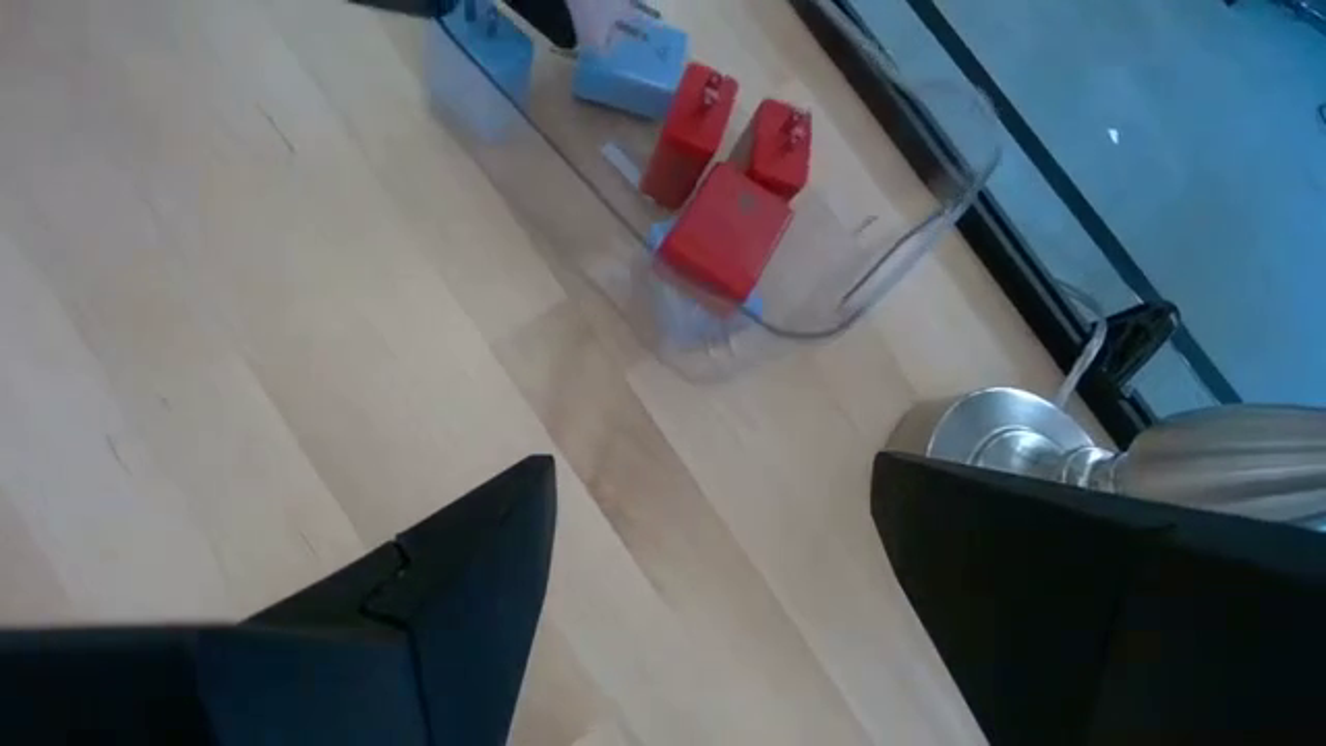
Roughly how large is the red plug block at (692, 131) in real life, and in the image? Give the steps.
True size ≈ 7.3 cm
Edges: (663, 206), (716, 73)
Size in pixels = √((716 − 663)² + (206 − 73)²) = 143 px
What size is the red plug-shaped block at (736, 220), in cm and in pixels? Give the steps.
True size ≈ 5.6 cm
Edges: (696, 282), (759, 187)
Size in pixels = √((759 − 696)² + (282 − 187)²) = 114 px
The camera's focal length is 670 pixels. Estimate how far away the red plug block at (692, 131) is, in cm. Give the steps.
Depth = focal length × true size ÷ size in pixels = 670 × 7.3 ÷ 143 = 34.2 cm
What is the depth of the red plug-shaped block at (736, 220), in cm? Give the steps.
Depth = focal length × true size ÷ size in pixels = 670 × 5.6 ÷ 114 = 32.9 cm
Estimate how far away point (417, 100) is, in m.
0.349
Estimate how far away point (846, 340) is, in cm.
38.3
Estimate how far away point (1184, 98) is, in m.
1.905
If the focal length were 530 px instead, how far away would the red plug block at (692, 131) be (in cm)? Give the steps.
Depth = focal length × true size ÷ size in pixels = 530 × 7.3 ÷ 143 = 27.1 cm
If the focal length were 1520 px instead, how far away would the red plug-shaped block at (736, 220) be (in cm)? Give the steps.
Depth = focal length × true size ÷ size in pixels = 1520 × 5.6 ÷ 114 = 74.7 cm
